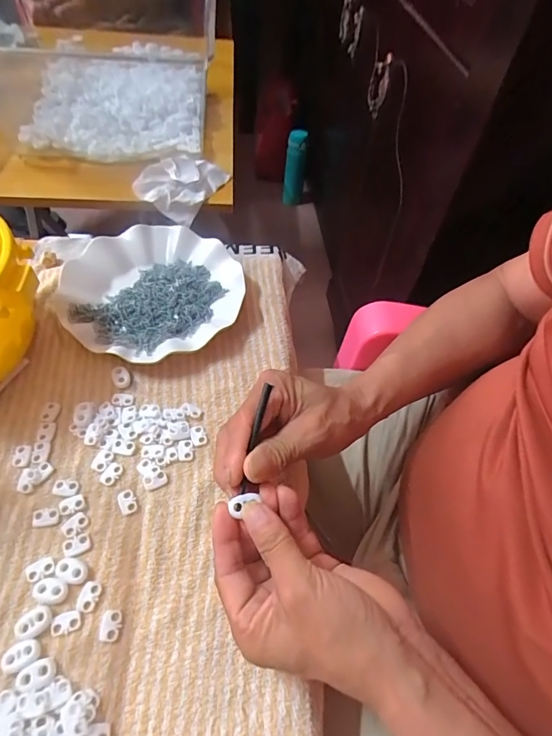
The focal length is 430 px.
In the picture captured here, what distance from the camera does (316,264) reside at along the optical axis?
1.50 meters

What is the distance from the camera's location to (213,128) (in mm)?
698

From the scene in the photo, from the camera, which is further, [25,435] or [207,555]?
[25,435]

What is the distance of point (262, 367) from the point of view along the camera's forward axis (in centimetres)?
42.7

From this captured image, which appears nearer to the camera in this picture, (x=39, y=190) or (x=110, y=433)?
(x=110, y=433)

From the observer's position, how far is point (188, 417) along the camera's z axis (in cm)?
37.8

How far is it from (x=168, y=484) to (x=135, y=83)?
672 mm

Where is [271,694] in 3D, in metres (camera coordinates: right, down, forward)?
(-0.003, 0.207, 0.274)

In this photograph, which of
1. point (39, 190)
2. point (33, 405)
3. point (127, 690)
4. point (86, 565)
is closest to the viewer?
point (127, 690)

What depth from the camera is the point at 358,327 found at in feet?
1.64

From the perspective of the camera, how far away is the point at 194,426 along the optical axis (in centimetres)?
37.5

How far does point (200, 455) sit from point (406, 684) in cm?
21.2

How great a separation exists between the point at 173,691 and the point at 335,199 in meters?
1.34

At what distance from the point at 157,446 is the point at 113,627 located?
13.0 cm

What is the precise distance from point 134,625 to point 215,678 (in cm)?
6.3

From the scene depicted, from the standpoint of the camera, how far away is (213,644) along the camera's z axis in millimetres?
288

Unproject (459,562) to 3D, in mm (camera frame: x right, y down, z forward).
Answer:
(126, 133, 296)

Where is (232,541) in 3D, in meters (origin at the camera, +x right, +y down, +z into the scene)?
(-0.028, 0.111, 0.276)

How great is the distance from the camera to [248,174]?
61.21 inches

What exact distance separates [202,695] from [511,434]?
0.862ft

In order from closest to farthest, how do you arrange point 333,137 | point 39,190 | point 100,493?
1. point 100,493
2. point 39,190
3. point 333,137

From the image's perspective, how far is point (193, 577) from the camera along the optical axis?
310 mm
